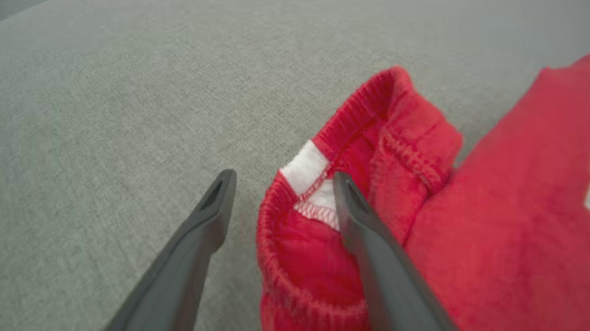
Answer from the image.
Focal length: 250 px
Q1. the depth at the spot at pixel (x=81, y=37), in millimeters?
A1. About 195 millimeters

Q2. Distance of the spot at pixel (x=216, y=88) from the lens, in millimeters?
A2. About 163 millimeters

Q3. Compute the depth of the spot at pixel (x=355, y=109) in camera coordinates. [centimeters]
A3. About 11.7 centimeters

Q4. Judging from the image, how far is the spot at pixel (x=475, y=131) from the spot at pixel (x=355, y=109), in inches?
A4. About 3.5 inches

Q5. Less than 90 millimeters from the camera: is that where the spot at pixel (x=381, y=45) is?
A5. No

